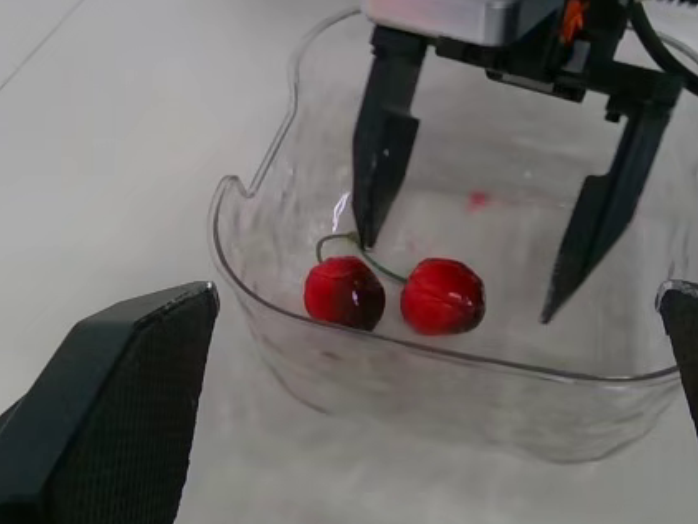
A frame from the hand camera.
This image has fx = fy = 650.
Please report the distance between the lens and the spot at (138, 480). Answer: 7.2 centimetres
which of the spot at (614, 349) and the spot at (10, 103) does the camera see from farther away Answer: the spot at (10, 103)
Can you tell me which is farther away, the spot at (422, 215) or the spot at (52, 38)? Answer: the spot at (52, 38)
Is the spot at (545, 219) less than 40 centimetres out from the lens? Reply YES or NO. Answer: YES
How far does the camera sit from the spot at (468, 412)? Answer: 22.4 centimetres
